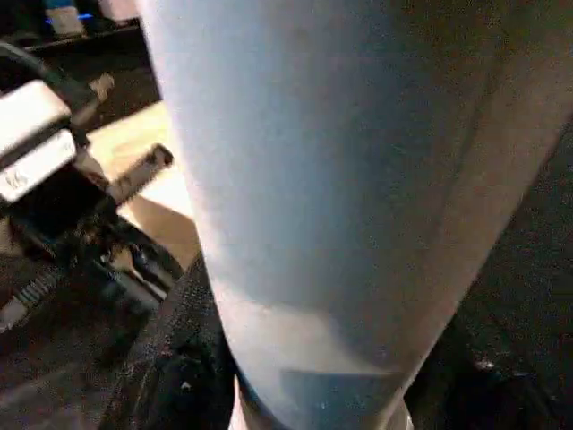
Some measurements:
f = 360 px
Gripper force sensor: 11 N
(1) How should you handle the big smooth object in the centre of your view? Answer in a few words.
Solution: Grip gently and evenly from both sides
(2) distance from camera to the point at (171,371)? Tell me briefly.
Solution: Approximately 7 centimetres.
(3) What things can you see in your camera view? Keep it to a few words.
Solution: Large pale tapered object, dark mechanical parts, white labelled piece
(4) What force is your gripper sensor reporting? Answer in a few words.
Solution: 11 N
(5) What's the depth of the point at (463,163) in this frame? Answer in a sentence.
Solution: It's about 4 centimetres away.
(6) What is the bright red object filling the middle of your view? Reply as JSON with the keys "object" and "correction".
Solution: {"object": "large smooth object that narrows toward the bottom", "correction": "it is pale bluish-grey, not bright red"}
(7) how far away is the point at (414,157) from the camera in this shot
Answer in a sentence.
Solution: The depth is 4 centimetres.
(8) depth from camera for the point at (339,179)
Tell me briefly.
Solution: Somewhere near 4 centimetres.
